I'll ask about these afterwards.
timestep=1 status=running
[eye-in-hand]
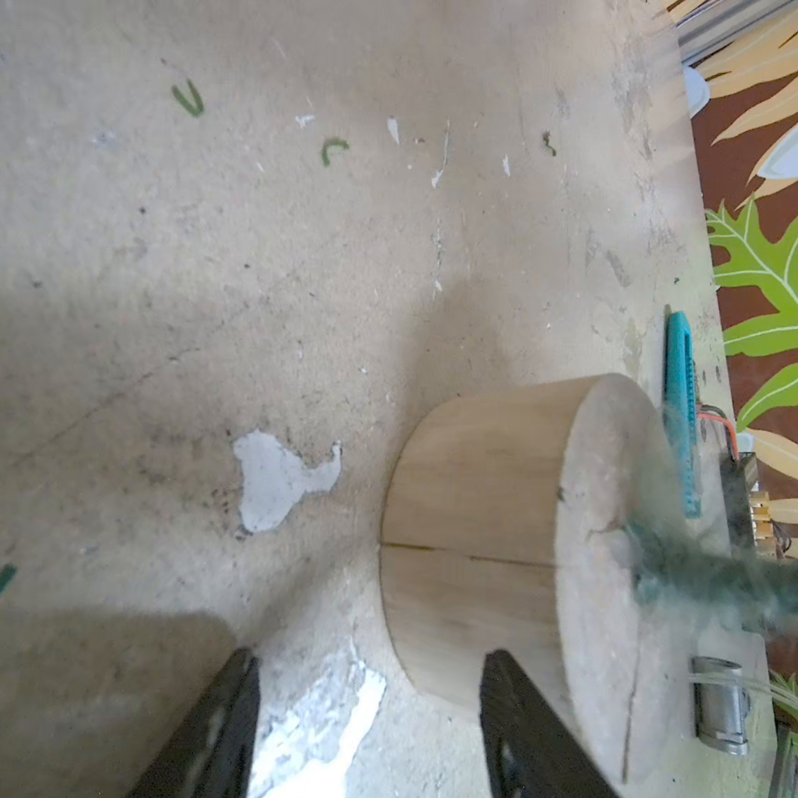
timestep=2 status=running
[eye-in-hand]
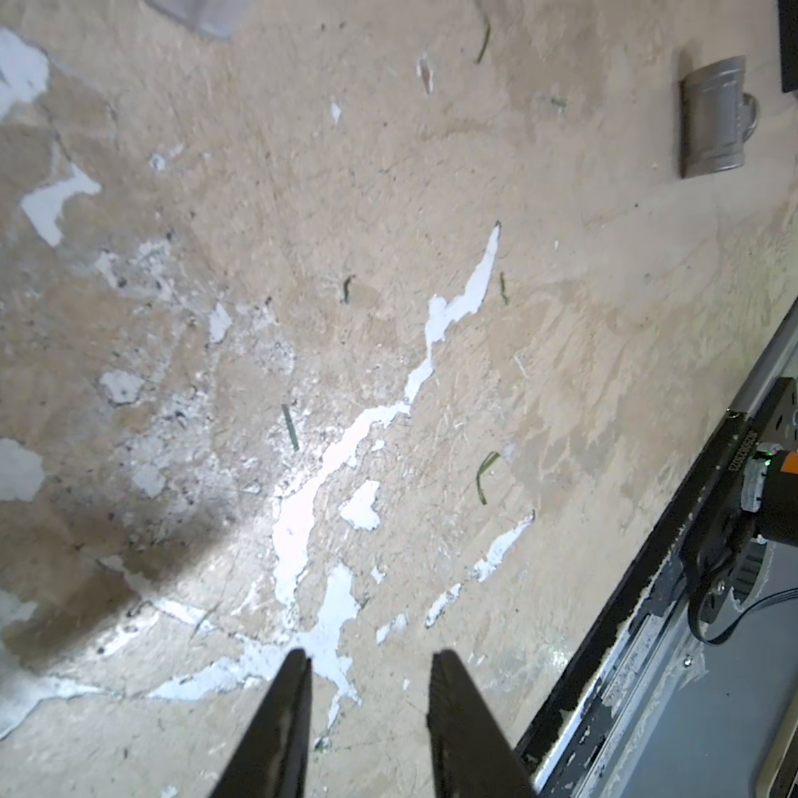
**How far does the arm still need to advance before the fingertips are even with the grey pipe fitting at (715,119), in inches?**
8.3

